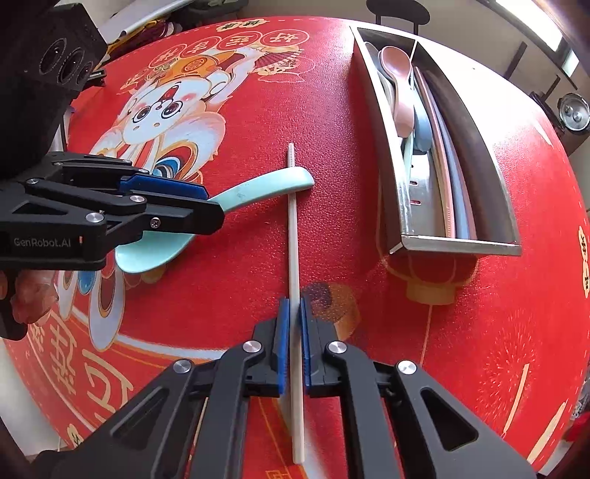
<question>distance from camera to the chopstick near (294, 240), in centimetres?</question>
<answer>approximately 14.1 centimetres</answer>
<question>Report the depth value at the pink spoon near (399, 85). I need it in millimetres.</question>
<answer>approximately 147 millimetres</answer>
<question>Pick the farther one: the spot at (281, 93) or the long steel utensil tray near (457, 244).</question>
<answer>the spot at (281, 93)</answer>
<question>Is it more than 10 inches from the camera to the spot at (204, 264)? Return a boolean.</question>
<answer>false</answer>
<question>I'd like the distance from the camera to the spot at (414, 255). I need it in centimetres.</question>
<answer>approximately 13.5 centimetres</answer>
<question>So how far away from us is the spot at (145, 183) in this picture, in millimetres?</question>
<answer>approximately 114 millimetres</answer>
